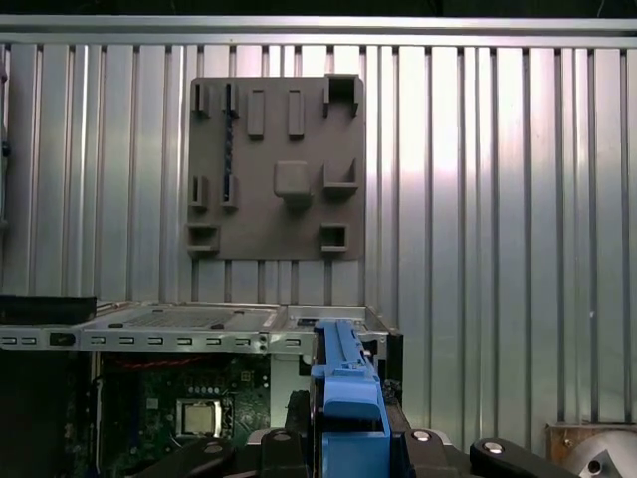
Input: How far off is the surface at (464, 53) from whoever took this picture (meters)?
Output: 0.477 m
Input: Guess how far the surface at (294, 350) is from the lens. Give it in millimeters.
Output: 297 mm
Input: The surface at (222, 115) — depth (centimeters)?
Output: 46.2 cm
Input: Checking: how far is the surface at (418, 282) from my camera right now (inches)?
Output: 18.4 in
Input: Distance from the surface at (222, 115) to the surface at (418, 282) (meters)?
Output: 0.304 m
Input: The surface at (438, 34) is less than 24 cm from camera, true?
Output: no
